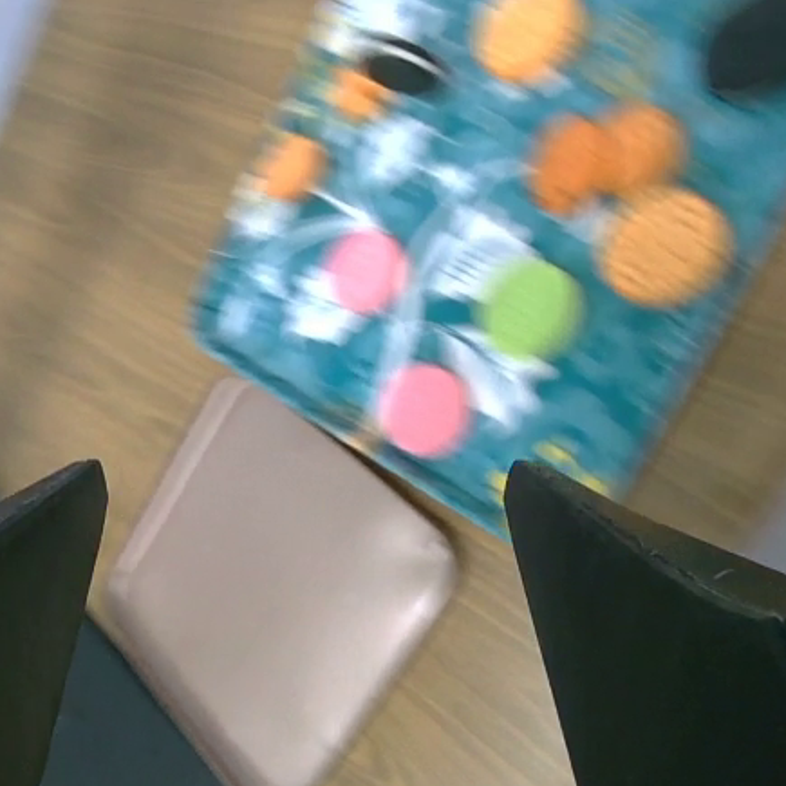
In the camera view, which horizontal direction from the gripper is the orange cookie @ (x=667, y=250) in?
right
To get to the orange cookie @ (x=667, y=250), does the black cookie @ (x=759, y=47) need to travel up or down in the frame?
down
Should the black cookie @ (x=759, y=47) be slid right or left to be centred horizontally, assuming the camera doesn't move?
left
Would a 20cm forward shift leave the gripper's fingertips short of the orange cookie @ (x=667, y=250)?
no
